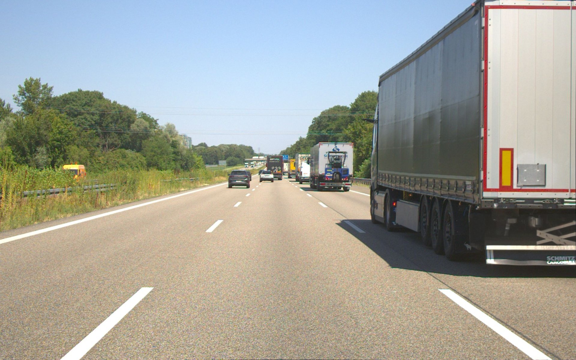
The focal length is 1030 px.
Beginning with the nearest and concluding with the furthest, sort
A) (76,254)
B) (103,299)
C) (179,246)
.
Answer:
(103,299), (76,254), (179,246)

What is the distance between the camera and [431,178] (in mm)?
19884

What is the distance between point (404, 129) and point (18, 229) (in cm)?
983

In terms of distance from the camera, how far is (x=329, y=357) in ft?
28.0

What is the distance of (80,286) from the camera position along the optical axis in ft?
45.0

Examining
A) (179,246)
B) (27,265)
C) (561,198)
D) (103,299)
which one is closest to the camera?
(103,299)

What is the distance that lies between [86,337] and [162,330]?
78cm

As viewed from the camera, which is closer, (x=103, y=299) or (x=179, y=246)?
(x=103, y=299)

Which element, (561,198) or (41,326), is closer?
(41,326)

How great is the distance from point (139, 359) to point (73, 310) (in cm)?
316

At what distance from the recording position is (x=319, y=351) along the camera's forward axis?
8.87 m

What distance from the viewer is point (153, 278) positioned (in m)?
14.8

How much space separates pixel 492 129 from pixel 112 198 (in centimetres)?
3036

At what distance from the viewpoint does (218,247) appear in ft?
67.9

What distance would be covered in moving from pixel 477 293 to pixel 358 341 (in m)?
4.20

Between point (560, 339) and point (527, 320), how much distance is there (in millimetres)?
1223

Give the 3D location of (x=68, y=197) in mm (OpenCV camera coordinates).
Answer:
(-7865, 776, 37151)

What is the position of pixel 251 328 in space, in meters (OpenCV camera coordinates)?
(-0.34, 1.48, 10.07)

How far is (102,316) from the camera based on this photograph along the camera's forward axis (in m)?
10.8

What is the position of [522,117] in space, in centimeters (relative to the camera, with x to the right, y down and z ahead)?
(311, -76, 1350)

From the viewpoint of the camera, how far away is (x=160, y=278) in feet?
48.4

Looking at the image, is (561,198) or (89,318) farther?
(561,198)

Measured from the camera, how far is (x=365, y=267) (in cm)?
1661
